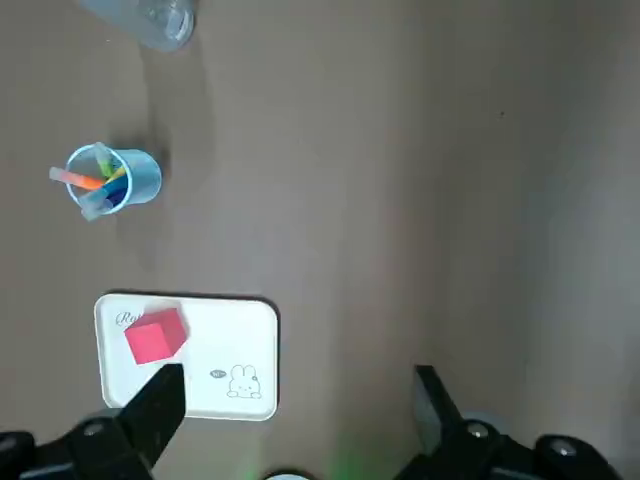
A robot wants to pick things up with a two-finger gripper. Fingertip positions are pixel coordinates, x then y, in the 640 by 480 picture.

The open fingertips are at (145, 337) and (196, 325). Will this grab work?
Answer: No

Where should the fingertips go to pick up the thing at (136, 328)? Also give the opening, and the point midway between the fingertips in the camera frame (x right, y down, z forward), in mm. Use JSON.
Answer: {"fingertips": [[145, 310], [166, 358]], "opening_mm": 87, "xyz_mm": [-267, 144, 622]}

